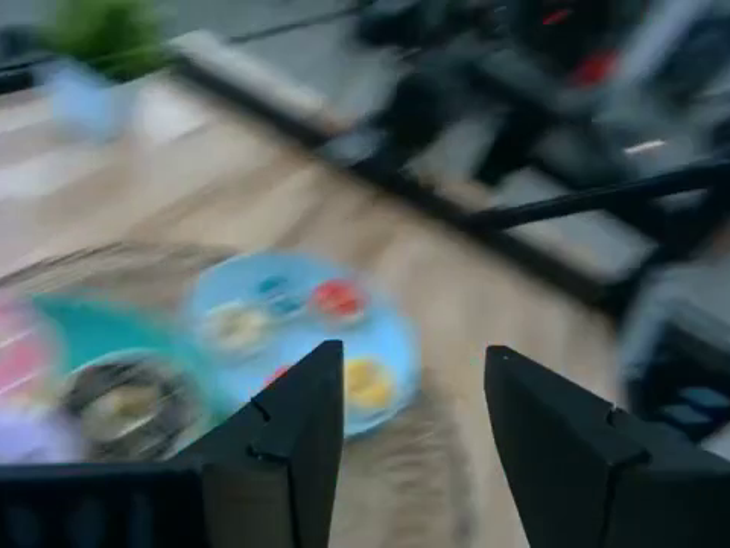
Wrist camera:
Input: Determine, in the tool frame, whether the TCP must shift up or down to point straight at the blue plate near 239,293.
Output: down
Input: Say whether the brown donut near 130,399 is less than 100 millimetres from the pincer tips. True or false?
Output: False
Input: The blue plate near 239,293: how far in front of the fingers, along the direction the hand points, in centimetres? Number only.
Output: 27.6
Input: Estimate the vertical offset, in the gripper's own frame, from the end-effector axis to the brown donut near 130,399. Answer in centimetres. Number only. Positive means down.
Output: 10.2
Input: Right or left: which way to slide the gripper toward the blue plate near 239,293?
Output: left
